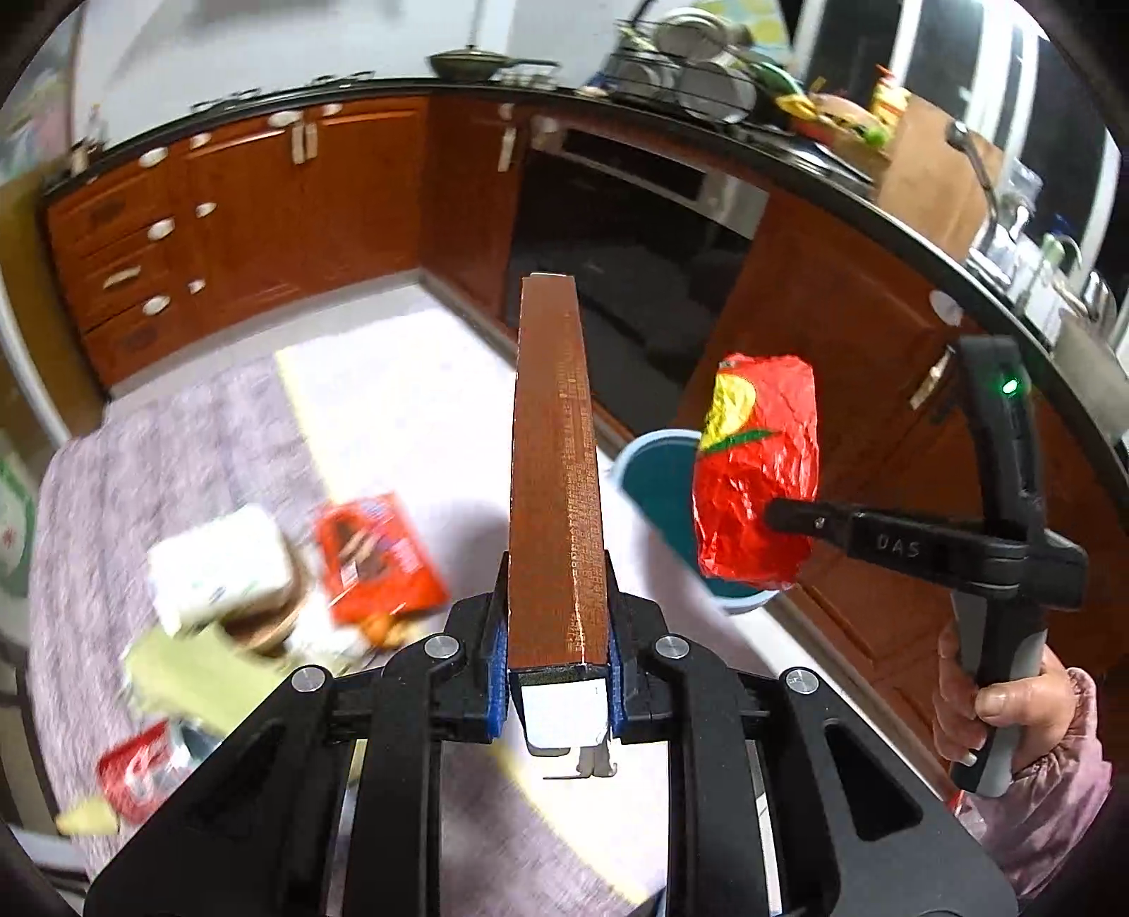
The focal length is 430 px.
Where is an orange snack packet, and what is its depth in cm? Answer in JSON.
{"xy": [378, 568], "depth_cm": 24.7}
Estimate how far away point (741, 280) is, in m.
0.611
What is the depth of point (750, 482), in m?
0.250
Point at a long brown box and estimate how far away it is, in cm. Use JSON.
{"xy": [558, 587], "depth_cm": 9.2}
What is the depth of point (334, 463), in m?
0.337
